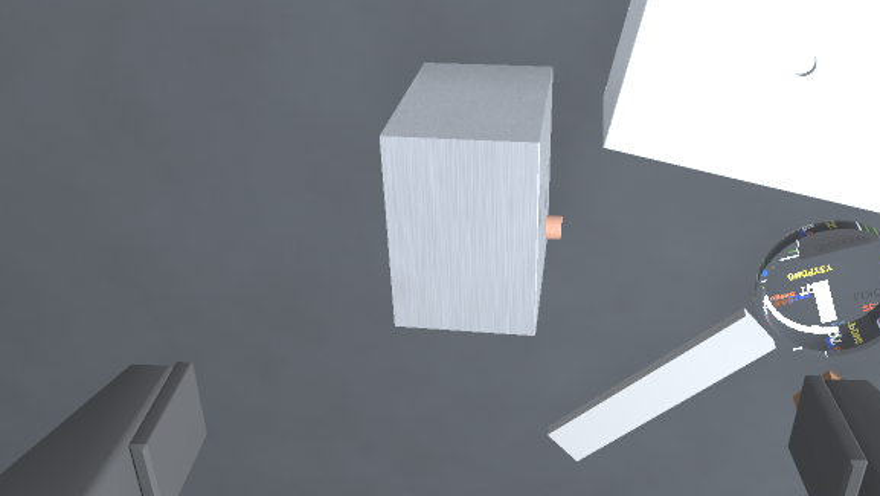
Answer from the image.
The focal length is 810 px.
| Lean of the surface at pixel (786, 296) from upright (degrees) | 90° |
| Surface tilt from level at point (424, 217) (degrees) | 0° |
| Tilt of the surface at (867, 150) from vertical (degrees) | 90° |
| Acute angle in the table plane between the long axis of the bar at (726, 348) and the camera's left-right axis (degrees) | 45° |
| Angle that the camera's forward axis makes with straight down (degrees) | 33° |
